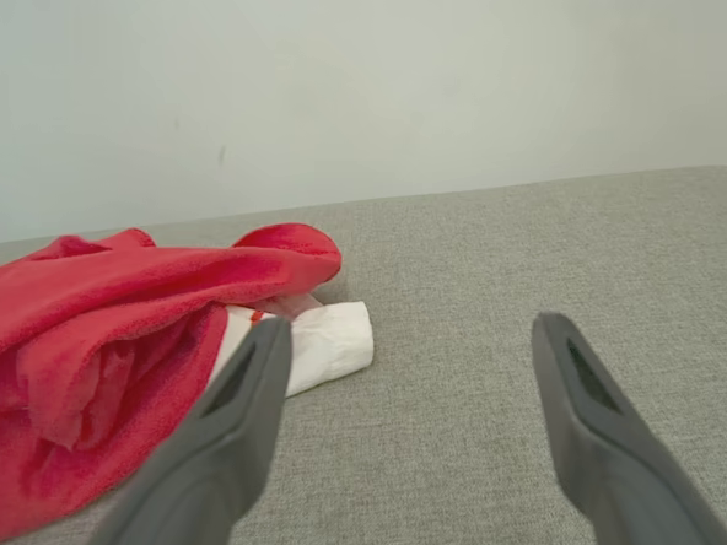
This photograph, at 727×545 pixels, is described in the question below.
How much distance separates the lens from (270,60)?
0.549 metres

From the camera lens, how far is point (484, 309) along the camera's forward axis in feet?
0.960

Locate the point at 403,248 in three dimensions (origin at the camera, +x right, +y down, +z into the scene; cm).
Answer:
(2.4, -1.4, 35.8)

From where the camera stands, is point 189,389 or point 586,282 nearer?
point 189,389

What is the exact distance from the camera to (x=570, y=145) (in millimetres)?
579

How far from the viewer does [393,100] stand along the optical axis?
563 mm

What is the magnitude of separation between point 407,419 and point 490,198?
0.234m

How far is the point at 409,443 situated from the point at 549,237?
180mm

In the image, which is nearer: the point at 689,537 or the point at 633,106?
the point at 689,537

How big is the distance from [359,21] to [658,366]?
40.9 centimetres

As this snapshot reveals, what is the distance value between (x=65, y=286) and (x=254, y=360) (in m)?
0.151

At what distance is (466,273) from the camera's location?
1.065 ft

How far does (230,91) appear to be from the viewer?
0.562m

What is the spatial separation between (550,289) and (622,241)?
71 mm

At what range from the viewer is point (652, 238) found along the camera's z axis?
339 millimetres

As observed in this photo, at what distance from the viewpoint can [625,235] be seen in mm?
348

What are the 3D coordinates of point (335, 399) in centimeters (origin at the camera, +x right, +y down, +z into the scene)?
(-1.1, 5.2, 25.1)

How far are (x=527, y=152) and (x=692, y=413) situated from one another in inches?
15.88

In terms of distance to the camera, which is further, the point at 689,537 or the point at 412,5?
the point at 412,5

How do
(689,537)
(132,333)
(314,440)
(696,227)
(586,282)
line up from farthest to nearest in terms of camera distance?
(696,227) → (586,282) → (314,440) → (132,333) → (689,537)

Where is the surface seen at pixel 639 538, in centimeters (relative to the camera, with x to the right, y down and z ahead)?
(3.0, 3.0, 6.4)

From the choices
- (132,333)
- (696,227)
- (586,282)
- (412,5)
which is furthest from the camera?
(412,5)

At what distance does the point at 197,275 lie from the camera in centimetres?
24.0
